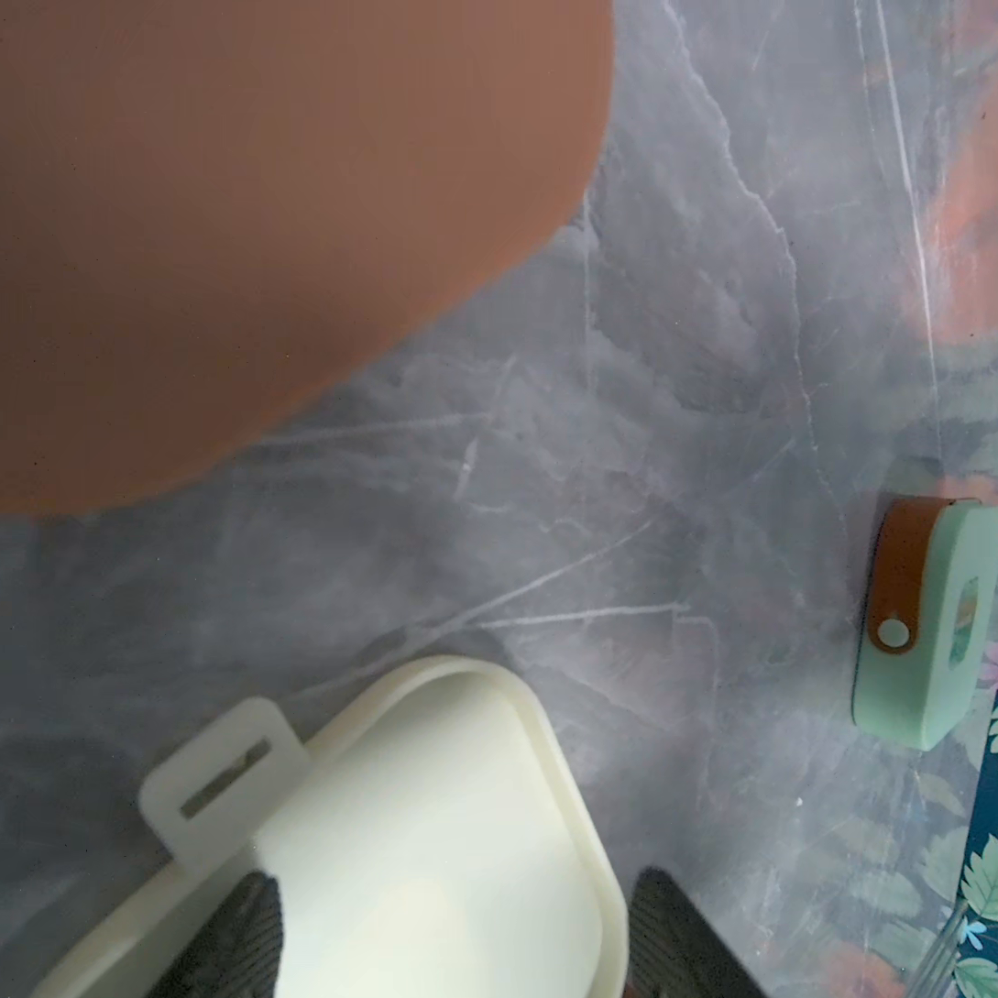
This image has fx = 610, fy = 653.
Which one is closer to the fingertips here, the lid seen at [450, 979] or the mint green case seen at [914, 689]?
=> the lid
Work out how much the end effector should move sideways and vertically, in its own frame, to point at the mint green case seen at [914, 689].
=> right by 197 mm / down by 83 mm
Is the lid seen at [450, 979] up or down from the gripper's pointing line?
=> down
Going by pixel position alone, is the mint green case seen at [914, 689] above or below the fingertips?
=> above
